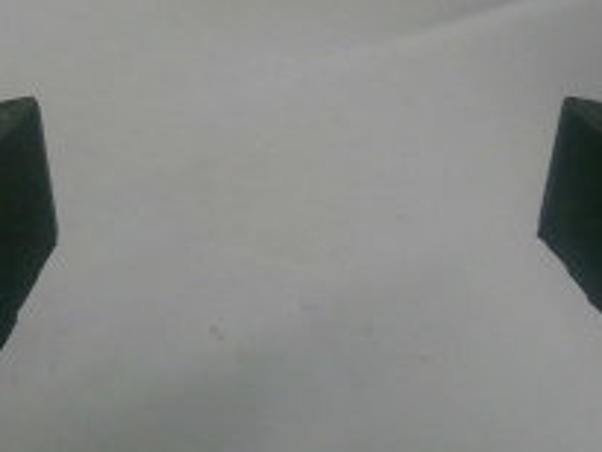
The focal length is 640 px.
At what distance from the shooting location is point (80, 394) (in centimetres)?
15.8

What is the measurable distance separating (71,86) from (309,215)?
0.102m

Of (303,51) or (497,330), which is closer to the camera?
(497,330)

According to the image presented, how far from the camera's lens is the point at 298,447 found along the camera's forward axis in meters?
0.159

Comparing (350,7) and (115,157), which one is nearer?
(115,157)

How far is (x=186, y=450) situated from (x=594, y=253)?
0.347ft

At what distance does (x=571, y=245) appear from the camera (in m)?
0.093

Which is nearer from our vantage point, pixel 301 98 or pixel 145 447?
pixel 145 447

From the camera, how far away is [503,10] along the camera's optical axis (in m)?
0.304

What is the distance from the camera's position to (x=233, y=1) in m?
0.277

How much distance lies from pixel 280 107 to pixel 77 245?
9.3 cm

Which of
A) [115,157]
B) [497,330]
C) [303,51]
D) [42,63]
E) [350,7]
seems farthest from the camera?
[350,7]

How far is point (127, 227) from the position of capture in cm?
19.2

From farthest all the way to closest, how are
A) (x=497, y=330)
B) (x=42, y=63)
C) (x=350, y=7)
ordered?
(x=350, y=7) → (x=42, y=63) → (x=497, y=330)

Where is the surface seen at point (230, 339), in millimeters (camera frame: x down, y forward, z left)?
(30, 174, 19)

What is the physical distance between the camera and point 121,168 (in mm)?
206

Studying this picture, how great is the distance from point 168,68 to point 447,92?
0.111m

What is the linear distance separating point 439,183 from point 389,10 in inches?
4.25

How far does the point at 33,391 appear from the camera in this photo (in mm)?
157

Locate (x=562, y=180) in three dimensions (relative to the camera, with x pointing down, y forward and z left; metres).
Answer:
(-0.007, 0.091, -0.037)

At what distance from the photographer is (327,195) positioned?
0.696 ft

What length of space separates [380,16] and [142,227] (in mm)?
158

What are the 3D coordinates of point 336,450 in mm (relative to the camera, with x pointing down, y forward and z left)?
(54, 160, -8)
